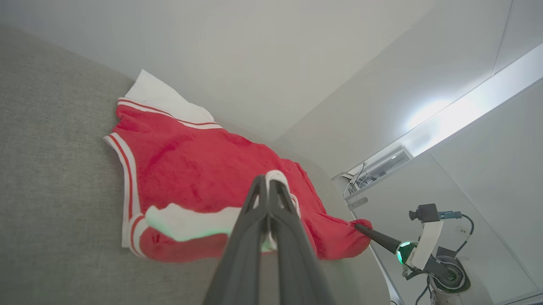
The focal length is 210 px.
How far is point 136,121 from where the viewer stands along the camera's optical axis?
24.2 centimetres

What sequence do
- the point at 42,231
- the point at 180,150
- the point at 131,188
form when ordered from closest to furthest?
the point at 42,231
the point at 131,188
the point at 180,150

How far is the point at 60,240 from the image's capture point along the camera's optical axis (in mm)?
138

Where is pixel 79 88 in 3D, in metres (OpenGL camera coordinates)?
(-0.211, 0.062, -0.223)

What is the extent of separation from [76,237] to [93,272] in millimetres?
29

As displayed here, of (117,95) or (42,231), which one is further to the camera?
(117,95)

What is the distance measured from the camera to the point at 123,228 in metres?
0.17

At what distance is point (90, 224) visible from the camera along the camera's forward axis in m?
0.16

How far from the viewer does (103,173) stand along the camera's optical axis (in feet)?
0.61

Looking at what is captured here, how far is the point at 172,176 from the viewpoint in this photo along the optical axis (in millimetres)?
231

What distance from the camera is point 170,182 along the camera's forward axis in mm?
225

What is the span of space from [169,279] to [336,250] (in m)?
0.32

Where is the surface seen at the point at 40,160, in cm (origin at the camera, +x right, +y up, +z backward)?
(-18.3, -1.3, -15.6)

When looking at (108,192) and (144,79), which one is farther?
(144,79)

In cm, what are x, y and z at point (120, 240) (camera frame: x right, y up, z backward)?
(-12.1, -7.8, -16.3)

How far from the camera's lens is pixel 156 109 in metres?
0.29

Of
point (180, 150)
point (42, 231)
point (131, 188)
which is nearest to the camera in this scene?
point (42, 231)

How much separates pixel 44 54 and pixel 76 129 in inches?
4.46

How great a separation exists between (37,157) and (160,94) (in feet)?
0.60

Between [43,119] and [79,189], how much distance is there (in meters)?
0.08

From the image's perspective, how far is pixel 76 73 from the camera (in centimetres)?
23.3

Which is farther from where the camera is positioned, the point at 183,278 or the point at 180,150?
the point at 180,150

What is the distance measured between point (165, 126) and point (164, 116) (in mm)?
22
